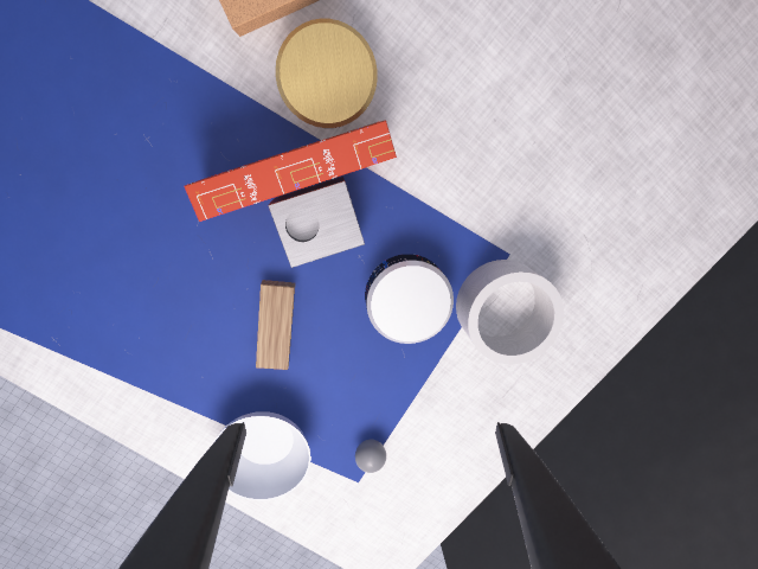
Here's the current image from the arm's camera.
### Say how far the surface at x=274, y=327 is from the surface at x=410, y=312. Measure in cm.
13.5

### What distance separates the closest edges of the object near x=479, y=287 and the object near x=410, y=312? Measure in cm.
1.2

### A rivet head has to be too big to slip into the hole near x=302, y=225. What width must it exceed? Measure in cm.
2.9

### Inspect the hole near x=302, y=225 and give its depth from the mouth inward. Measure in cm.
0.9

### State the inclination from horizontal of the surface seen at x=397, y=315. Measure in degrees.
0

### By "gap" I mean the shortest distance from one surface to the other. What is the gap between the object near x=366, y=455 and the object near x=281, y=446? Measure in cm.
5.1

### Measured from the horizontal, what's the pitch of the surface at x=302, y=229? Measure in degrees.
0

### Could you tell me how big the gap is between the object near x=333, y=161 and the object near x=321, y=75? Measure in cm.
0.6

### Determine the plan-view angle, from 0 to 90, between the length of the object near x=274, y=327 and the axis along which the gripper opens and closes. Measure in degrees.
83

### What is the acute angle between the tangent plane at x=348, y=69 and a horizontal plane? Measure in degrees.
0

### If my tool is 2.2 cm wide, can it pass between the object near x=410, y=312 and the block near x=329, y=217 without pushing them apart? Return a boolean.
True

